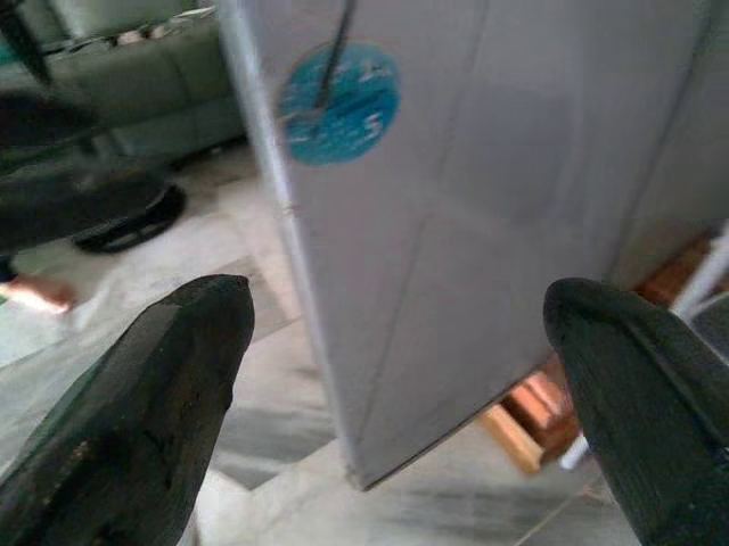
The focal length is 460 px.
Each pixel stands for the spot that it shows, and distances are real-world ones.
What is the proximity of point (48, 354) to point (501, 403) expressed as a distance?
1.06 metres

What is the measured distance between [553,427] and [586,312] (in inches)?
29.72

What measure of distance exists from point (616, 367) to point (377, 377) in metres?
0.35

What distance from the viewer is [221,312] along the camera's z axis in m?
0.08

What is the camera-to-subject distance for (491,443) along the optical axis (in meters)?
0.84

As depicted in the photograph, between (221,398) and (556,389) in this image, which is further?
(556,389)

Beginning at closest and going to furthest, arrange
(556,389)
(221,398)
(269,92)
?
1. (221,398)
2. (269,92)
3. (556,389)

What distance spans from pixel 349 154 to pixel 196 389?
0.692 ft

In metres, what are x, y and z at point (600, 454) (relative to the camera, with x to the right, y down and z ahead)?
(0.042, 0.033, 0.082)

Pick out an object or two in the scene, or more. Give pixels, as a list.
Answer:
- round blue sticker [340,101]

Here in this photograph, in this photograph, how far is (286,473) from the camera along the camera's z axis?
33.20 inches

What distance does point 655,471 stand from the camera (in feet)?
0.22

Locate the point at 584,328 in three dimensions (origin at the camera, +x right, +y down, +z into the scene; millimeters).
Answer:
(40, 11, 83)

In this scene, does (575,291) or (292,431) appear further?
(292,431)

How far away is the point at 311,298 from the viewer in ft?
1.04

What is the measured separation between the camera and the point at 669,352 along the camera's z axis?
6.5cm

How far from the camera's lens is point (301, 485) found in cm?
82.6

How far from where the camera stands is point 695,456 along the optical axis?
0.06 meters
